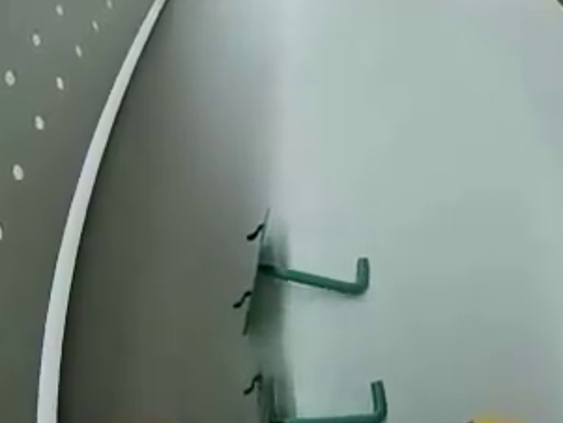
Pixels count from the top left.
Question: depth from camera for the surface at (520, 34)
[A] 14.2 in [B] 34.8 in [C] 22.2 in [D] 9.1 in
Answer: [D]

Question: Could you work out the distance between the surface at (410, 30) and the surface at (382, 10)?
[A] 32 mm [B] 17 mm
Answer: [A]

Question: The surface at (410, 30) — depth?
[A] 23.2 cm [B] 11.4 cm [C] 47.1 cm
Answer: [A]

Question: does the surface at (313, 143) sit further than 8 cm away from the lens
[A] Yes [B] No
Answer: [A]

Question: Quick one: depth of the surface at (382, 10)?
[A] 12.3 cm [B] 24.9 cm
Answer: [B]

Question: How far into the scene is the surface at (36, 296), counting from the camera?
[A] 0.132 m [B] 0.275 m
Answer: [A]

